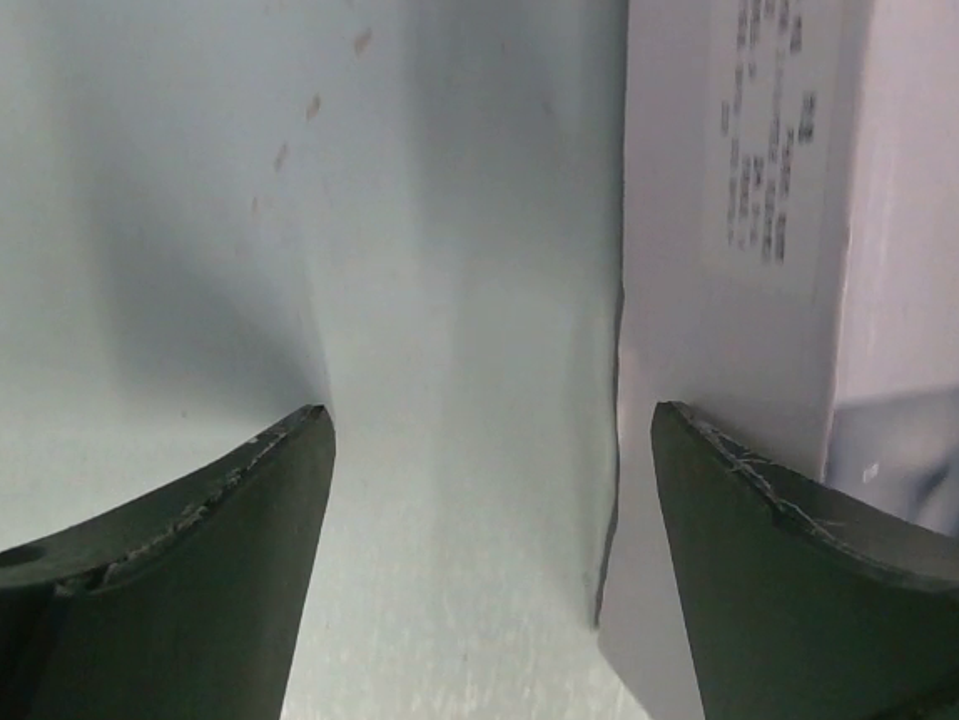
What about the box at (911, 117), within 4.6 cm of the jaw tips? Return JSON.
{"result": false}
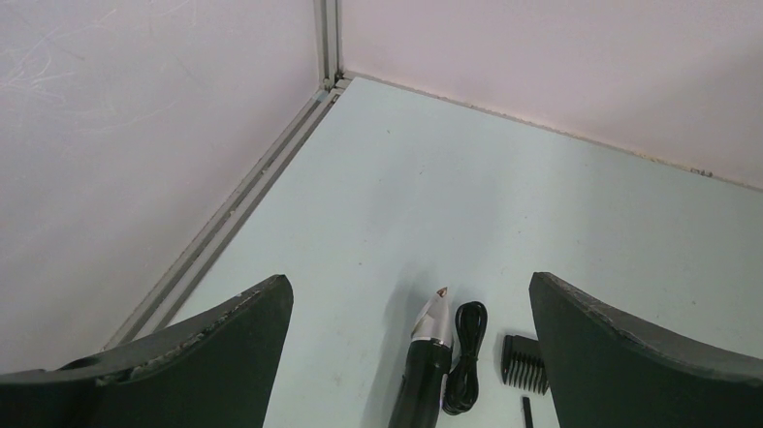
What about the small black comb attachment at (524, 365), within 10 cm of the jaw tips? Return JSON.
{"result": false}
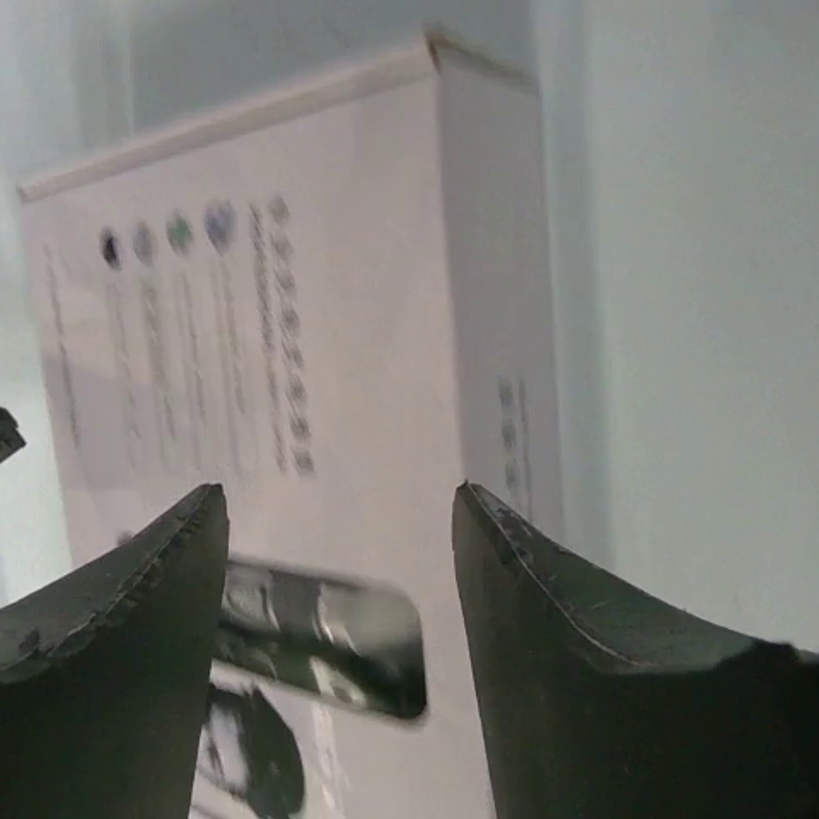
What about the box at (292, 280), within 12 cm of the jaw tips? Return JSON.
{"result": true}
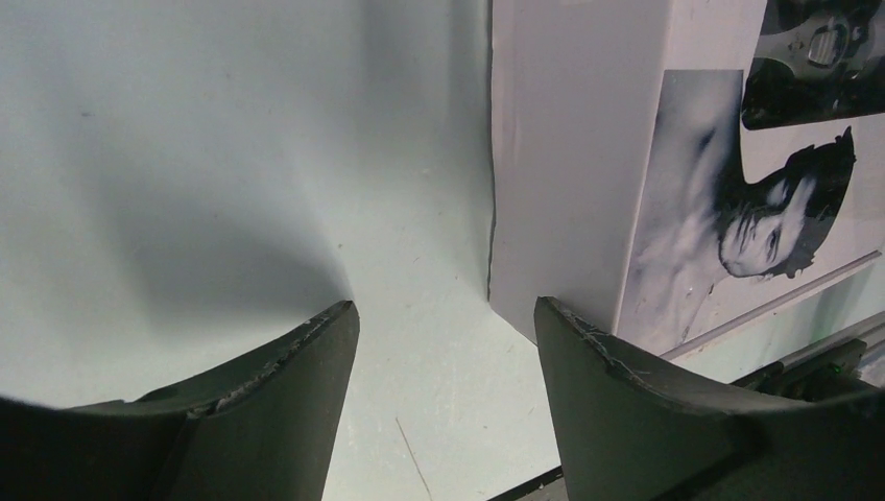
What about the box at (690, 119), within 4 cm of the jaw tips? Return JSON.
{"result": false}
